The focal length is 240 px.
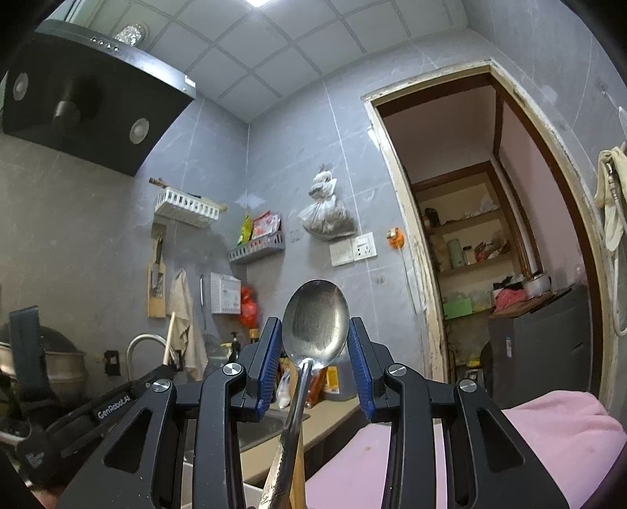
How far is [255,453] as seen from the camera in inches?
13.88

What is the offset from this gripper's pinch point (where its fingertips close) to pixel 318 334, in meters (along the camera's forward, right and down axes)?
(-0.019, 0.002, -0.002)

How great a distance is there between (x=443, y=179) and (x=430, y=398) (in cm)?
226.2

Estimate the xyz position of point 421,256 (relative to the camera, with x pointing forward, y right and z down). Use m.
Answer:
(0.725, 0.358, -0.017)

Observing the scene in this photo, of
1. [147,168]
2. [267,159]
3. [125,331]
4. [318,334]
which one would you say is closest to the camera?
[318,334]

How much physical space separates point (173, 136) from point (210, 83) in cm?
47.9

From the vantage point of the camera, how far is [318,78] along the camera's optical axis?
1131 mm

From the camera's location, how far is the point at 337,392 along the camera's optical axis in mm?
673

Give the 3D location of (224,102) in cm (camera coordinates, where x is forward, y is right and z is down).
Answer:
(120.8, -54.4, -100.5)

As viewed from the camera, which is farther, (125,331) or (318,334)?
(125,331)

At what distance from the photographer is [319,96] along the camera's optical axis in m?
1.107

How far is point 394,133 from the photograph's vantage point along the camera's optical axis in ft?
5.291

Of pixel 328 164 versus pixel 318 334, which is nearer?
pixel 318 334

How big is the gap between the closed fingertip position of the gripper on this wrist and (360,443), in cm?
39.6

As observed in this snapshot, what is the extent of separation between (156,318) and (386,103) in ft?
4.393

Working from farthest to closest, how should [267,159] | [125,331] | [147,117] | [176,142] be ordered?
[267,159]
[176,142]
[125,331]
[147,117]

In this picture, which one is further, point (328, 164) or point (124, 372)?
point (328, 164)

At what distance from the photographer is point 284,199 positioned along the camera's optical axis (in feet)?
3.564

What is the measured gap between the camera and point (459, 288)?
1718 mm

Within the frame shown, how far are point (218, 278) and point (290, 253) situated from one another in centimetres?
31.5

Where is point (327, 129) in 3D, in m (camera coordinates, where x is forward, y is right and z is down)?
(1.030, 0.077, -0.633)

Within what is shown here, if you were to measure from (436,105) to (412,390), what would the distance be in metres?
1.902

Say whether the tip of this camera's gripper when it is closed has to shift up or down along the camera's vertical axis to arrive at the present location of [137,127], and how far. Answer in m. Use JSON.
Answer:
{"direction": "up", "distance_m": 0.445}

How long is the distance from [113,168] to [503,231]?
2.571m

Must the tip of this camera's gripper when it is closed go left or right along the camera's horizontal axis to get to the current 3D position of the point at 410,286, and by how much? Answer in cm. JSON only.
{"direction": "right", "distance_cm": 31.9}

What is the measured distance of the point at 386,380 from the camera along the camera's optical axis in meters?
0.073

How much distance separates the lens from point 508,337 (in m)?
0.818
